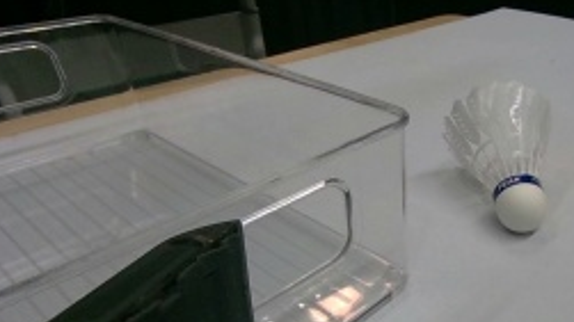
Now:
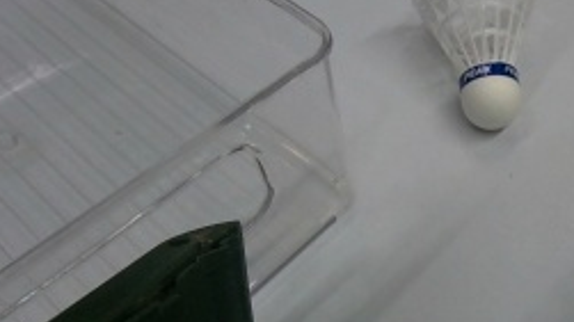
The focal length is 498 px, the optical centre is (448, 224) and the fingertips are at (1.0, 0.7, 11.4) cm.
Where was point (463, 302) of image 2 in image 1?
out of view
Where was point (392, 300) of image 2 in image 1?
out of view
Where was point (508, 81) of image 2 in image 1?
[536, 189]
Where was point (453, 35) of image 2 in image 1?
[486, 160]
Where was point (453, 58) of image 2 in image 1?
[486, 181]
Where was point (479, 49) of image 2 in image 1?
[508, 167]
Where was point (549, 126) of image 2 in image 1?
out of view
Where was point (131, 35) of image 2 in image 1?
[217, 177]
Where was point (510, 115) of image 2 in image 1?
[539, 219]
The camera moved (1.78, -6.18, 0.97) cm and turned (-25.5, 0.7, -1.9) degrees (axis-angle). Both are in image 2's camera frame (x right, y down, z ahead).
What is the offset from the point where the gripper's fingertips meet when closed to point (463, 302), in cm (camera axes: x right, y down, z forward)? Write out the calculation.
Same point in image 1: out of view, so can't triangulate
Depth by eye ~ 18.1 cm
Right of the camera = (x - centre x) * depth / focal length = (463 - 448) * 18.1 / 498 = 0.5 cm
Down from the camera = (y - centre y) * depth / focal length = (302 - 224) * 18.1 / 498 = 2.8 cm
Offset = (right, down, depth) - fingertips = (0.5, 2.8, 18.1) - (1.0, 0.7, 11.4) = (-0.5, 2.1, 6.7) cm
Between the fingers? no
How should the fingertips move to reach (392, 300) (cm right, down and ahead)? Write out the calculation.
Same point in image 1: out of view, so can't triangulate
Depth by eye ~ 18.0 cm
Right of the camera = (x - centre x) * depth / focal length = (392 - 448) * 18.0 / 498 = -2.0 cm
Down from the camera = (y - centre y) * depth / focal length = (300 - 224) * 18.0 / 498 = 2.7 cm
Offset = (right, down, depth) - fingertips = (-2.0, 2.7, 18.0) - (1.0, 0.7, 11.4) = (-3.0, 2.0, 6.6) cm
Between the fingers? no
